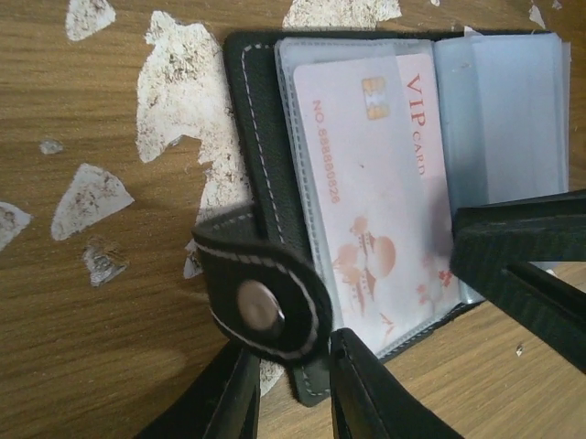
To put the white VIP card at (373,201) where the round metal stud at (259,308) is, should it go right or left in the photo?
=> Left
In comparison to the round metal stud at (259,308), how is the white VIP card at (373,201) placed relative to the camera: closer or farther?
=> Farther
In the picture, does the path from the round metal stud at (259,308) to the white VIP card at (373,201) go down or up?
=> Up
